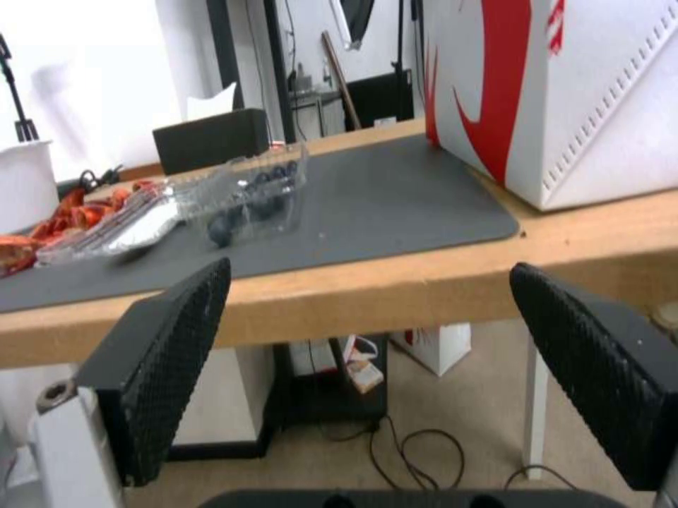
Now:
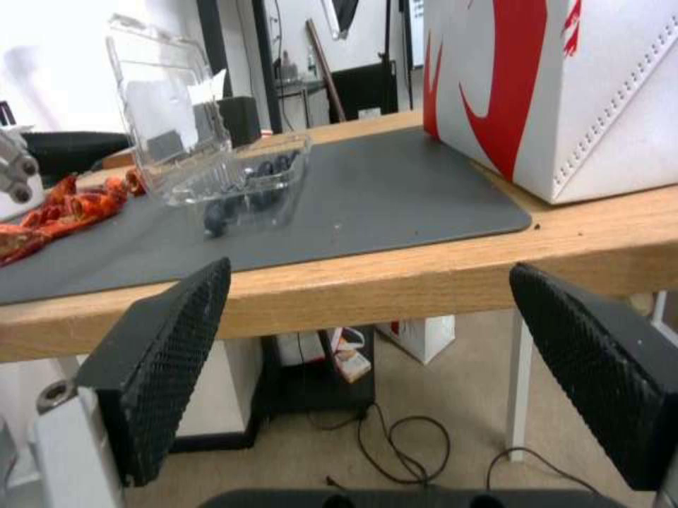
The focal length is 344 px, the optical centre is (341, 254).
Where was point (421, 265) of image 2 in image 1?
[398, 275]
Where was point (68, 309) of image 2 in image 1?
[54, 318]
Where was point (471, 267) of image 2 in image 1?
[448, 277]
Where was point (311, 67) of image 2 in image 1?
[326, 78]
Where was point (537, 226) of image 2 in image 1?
[523, 234]
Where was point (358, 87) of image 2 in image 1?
[374, 97]
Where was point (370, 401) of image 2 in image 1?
[382, 413]
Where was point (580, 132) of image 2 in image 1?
[570, 134]
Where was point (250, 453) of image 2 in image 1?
[262, 463]
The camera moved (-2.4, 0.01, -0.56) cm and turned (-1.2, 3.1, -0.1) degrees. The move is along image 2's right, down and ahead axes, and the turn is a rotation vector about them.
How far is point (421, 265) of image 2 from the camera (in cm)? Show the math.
In image 1: (398, 275)
Lens distortion: small
With the camera's turn undone = (398, 275) rotated by (1.2, -3.1, 0.1) degrees = (379, 268)
Shift in x = 379 - 421 = -42 px
Pixels from centre = 379 - 341 = 38 px
Depth = (focal length × move right - pixels from centre × move ahead) / shift = (344 × (-2.4) - 38 × (-0.56)) / (-42) = (-825.6 - (-21.28)) / (-42) = -804.32 / (-42) = 19.2 cm
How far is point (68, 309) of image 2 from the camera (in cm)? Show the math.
In image 1: (54, 318)
Lens distortion: small, but non-square pixels can throw off triangulation
Depth ≈ 21.8 cm
